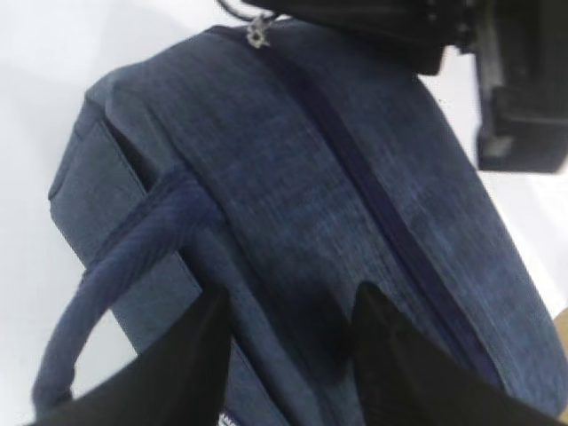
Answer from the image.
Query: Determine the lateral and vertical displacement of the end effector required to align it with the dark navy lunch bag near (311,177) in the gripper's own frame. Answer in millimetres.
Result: right 5 millimetres; up 37 millimetres
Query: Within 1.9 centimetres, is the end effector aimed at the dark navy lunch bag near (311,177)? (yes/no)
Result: no
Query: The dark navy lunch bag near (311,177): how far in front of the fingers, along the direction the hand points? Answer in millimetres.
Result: approximately 18 millimetres
